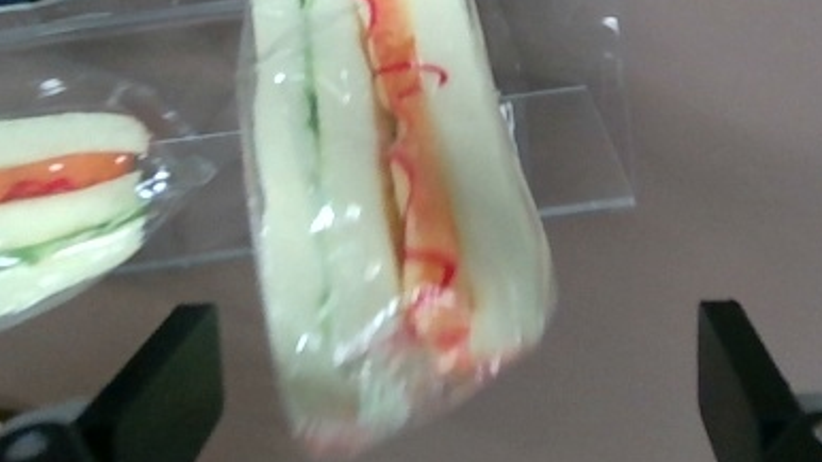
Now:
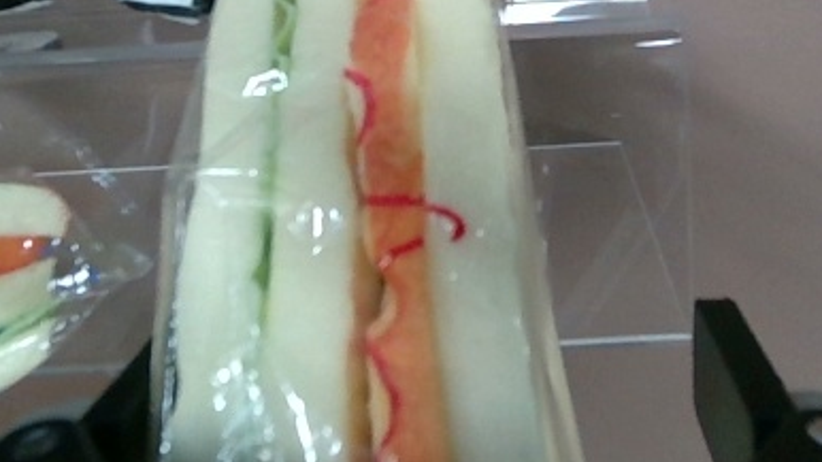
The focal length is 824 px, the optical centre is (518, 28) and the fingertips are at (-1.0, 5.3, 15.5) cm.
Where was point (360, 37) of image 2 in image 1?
out of view
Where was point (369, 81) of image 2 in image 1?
out of view
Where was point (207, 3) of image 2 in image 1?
out of view
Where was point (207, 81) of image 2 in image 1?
[254, 10]
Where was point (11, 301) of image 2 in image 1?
[113, 201]
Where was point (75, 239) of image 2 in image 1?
[156, 155]
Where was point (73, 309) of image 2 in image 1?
[157, 209]
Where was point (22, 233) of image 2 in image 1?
[116, 149]
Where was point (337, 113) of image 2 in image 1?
[350, 21]
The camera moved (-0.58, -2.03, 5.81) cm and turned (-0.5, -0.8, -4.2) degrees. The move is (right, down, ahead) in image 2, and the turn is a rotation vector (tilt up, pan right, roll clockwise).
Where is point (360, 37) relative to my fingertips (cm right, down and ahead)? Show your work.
Match in image 1: out of view, so can't triangulate
Estimated depth ≈ 14.3 cm
Right of the camera = (x - centre x) * depth / focal length = (360 - 518) * 14.3 / 824 = -2.7 cm
Down from the camera = (y - centre y) * depth / focal length = (37 - 28) * 14.3 / 824 = 0.2 cm
Offset = (right, down, depth) - fingertips = (-2.7, 0.2, 14.3) - (-1.0, 5.3, 15.5) = (-1.7, -5.1, -1.2) cm
Would closing now pinch that exact spot? no
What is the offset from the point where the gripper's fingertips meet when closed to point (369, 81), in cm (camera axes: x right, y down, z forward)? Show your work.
Match in image 1: out of view, so can't triangulate
Estimated depth ≈ 13.6 cm
Right of the camera = (x - centre x) * depth / focal length = (369 - 518) * 13.6 / 824 = -2.5 cm
Down from the camera = (y - centre y) * depth / focal length = (81 - 28) * 13.6 / 824 = 0.9 cm
Offset = (right, down, depth) - fingertips = (-2.5, 0.9, 13.6) - (-1.0, 5.3, 15.5) = (-1.5, -4.4, -1.9) cm
Would closing now pinch that exact spot? no
